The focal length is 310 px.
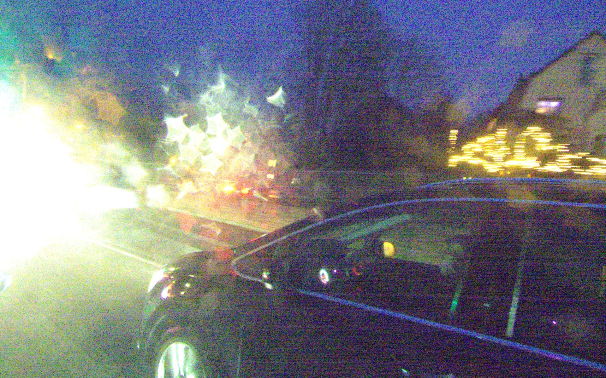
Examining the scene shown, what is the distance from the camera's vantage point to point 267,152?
206ft

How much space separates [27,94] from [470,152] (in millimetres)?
32175

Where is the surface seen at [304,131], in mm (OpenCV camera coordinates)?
(-37, -5896, 28906)

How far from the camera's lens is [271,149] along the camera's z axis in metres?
64.9

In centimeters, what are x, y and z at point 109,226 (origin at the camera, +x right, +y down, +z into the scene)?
(-564, 80, 903)

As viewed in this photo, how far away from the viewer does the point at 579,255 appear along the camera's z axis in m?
1.18

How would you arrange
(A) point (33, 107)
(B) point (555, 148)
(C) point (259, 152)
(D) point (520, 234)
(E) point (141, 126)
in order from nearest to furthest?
(D) point (520, 234) → (B) point (555, 148) → (E) point (141, 126) → (A) point (33, 107) → (C) point (259, 152)

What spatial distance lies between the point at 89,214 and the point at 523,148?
16.1 m

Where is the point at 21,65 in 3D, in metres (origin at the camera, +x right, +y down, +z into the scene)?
(-6.93, -3.11, 7.63)

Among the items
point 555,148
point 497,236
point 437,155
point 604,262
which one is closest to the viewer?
point 604,262

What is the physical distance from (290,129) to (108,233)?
26.6 m

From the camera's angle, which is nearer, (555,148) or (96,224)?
(96,224)

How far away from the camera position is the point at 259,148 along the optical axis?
63211 millimetres

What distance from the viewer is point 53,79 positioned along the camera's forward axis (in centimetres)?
2565

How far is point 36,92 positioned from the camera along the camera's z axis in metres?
25.0

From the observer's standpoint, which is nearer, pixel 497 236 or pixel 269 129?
pixel 497 236

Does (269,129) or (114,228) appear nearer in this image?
(114,228)

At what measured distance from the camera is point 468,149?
13866 millimetres

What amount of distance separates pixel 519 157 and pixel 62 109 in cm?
3238

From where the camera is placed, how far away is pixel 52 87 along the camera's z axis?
25.8m

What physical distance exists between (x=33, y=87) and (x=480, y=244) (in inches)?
1317

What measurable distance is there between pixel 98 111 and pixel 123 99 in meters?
1.75

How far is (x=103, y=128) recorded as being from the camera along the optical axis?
20.2 metres
